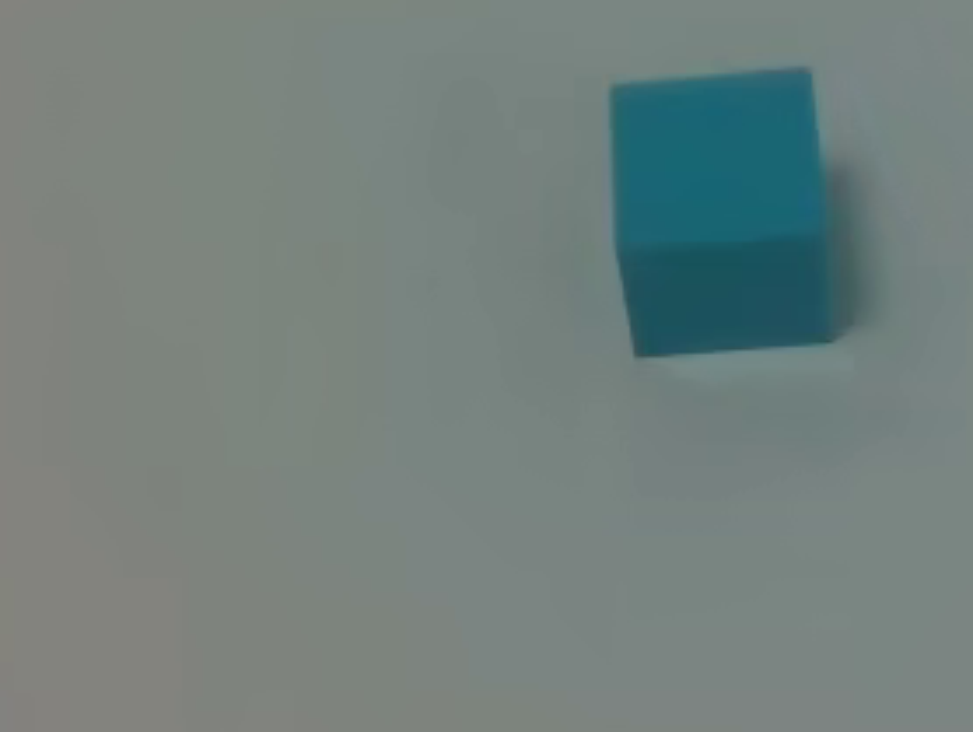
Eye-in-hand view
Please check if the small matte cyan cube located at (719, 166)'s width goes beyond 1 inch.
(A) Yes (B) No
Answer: A
